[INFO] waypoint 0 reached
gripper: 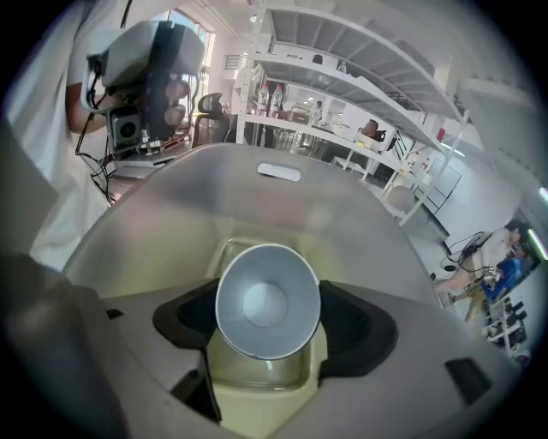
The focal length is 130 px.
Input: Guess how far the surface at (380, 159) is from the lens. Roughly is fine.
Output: 855 mm.
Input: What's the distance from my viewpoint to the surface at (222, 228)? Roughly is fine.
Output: 321 mm.
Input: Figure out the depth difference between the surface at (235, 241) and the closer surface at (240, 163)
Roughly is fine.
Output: 128 mm.
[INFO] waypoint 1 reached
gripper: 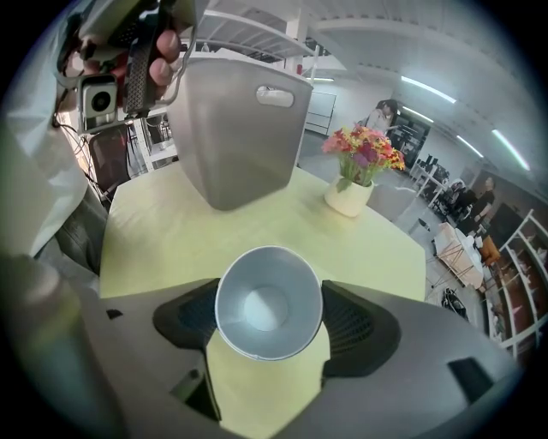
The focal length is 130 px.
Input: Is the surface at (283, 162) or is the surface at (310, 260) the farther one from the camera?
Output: The surface at (283, 162).
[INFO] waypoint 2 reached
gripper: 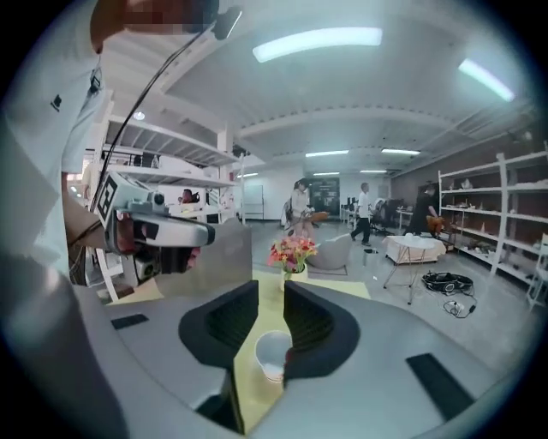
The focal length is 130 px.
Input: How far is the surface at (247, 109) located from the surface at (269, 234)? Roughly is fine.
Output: 3784 mm.
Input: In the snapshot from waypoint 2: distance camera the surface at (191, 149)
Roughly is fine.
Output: 1519 mm.
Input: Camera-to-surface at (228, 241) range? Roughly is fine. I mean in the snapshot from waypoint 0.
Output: 345 mm.
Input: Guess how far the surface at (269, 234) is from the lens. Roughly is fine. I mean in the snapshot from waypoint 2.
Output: 4633 mm.
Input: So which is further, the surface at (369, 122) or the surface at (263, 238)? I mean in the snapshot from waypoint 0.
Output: The surface at (369, 122).
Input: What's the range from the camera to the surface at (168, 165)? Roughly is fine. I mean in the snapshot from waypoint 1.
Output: 403 mm.
